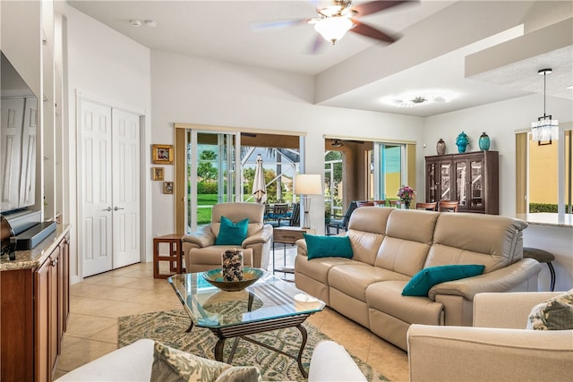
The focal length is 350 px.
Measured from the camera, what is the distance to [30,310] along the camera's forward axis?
1.45 meters

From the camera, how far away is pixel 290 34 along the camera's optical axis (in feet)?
16.3

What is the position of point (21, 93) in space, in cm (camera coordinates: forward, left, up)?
(204, 154, 57)

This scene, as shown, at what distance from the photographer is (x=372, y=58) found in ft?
17.6

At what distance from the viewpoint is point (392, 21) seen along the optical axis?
4523 mm

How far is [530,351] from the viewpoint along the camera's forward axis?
42.6 inches

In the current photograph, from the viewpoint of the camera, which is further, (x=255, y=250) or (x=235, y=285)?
(x=255, y=250)

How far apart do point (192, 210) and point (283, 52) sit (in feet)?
9.87

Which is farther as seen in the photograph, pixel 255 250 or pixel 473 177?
pixel 473 177

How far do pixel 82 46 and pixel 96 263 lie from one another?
2.83 meters

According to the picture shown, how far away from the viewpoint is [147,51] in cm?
546

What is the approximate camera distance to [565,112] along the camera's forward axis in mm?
5805

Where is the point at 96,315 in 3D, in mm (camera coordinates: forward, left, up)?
(3273, 1779, -1164)

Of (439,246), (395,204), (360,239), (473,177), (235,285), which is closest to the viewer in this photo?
(235,285)

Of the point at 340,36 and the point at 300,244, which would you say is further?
the point at 300,244

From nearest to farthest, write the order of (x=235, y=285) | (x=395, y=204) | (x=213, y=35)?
(x=235, y=285)
(x=213, y=35)
(x=395, y=204)

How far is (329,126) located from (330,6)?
416 centimetres

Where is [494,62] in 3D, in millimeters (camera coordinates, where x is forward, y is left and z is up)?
(3592, -2135, 1323)

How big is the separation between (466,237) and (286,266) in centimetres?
306

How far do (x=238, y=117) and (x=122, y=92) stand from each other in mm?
1917

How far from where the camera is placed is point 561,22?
308cm

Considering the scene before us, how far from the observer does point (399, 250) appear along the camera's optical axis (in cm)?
327

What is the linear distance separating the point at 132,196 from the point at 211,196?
50.9 inches
